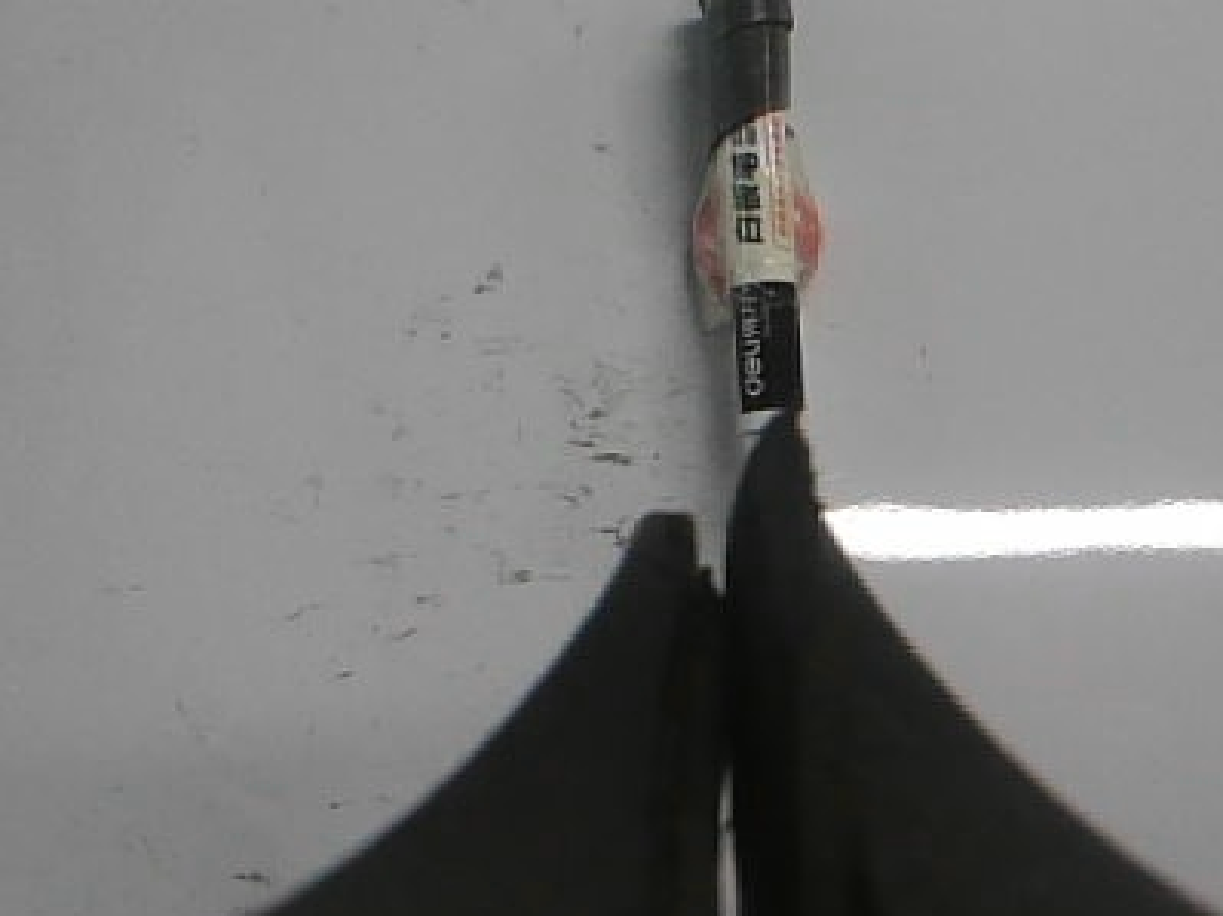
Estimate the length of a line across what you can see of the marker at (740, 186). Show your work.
Physical size ≈ 2.3 cm
Endpoints: (703, 186), (807, 186)
Size in the image = 807 − 703 = 104 px
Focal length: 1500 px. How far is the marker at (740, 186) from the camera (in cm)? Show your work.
Depth = focal length × physical size / size in the image = 1500 × 2.3 / 104 = 33.2 cm
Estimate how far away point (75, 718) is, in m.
0.32
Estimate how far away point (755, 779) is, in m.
0.10
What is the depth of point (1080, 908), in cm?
6.9
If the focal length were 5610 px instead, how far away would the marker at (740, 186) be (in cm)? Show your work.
Depth = focal length × physical size / size in the image = 5610 × 2.3 / 104 = 124.1 cm
